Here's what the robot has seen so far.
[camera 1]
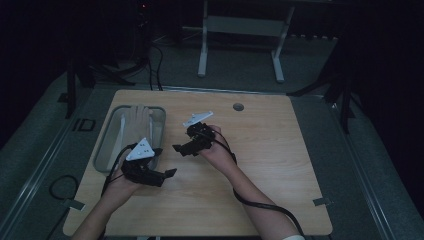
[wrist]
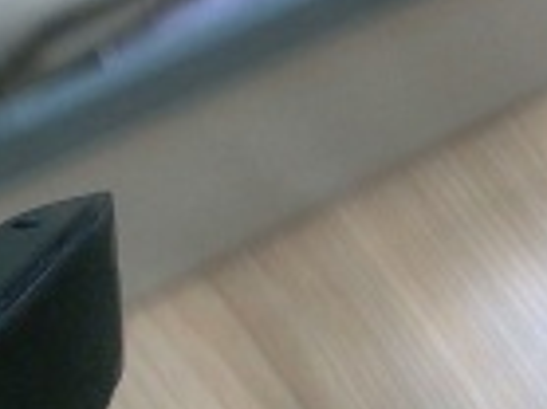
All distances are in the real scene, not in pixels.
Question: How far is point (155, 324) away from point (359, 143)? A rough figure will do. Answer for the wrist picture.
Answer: Around 3 inches, point to point.

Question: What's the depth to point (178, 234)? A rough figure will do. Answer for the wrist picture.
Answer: The depth is 8 inches.

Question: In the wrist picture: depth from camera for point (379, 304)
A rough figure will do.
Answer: Roughly 8 inches.

